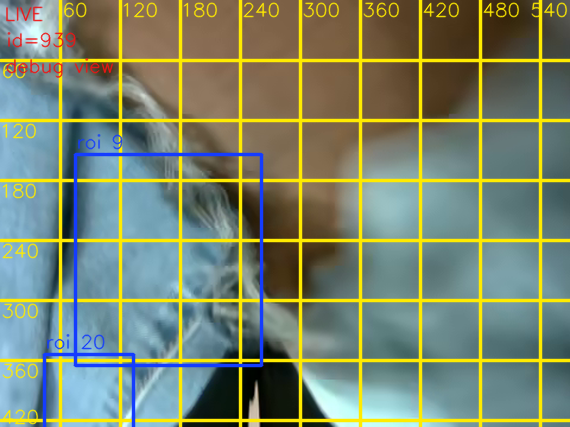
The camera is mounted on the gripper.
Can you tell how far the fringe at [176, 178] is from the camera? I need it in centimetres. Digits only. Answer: 10.8
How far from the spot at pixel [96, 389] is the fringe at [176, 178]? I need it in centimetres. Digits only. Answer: 8.6
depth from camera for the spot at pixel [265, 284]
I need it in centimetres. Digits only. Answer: 11.0
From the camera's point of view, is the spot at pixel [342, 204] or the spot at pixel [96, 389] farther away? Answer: spot at pixel [96, 389]
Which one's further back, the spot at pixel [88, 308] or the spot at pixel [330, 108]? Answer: spot at pixel [88, 308]
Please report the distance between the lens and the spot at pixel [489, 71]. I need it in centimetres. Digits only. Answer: 8.3
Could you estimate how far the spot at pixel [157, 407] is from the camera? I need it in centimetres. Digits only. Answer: 12.6
